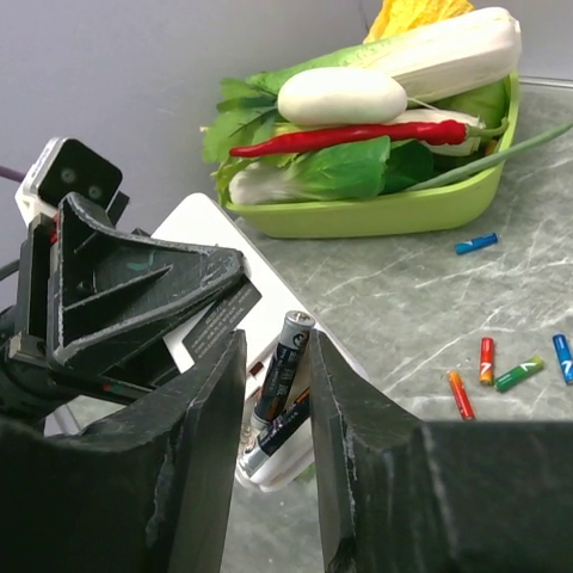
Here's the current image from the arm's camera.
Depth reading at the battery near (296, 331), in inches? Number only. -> 5.8
